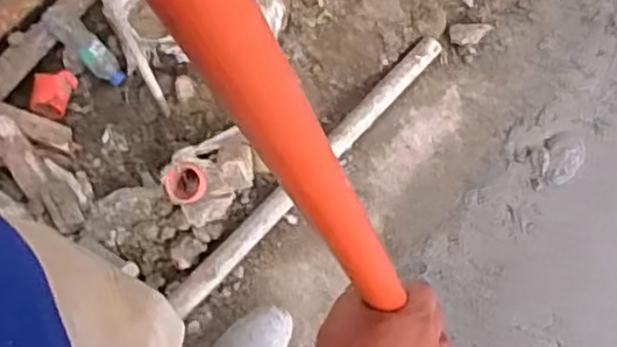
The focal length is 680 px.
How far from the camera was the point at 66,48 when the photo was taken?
1.517 meters

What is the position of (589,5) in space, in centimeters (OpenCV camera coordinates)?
(67.8, -40.5, 158.8)

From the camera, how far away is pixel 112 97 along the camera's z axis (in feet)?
4.874

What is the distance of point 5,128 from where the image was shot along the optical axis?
137.0 centimetres

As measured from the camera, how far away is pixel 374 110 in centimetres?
147.4

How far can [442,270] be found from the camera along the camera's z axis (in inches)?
55.71

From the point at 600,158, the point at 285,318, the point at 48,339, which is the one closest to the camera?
the point at 48,339

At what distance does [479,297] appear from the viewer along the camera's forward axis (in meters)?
1.392

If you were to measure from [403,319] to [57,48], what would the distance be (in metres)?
1.210

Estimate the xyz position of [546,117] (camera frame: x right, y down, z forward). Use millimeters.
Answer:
(543, -128, 1502)

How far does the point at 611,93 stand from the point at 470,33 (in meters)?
0.354

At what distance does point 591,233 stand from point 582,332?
21.1 centimetres

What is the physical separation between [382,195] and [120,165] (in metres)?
0.553

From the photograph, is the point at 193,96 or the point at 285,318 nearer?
the point at 285,318

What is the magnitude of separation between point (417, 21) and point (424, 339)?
111.5cm

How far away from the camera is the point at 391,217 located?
1.458 meters

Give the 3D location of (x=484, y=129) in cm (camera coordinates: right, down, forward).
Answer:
(40.0, -9.8, 150.3)

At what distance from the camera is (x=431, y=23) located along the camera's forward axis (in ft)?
5.005

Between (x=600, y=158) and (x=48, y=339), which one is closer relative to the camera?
(x=48, y=339)

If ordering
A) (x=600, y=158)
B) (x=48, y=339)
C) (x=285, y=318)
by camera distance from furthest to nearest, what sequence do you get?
(x=600, y=158) → (x=285, y=318) → (x=48, y=339)

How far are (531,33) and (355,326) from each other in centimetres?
125.0

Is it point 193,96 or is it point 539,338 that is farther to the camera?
point 193,96

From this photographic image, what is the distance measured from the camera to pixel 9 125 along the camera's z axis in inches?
54.07
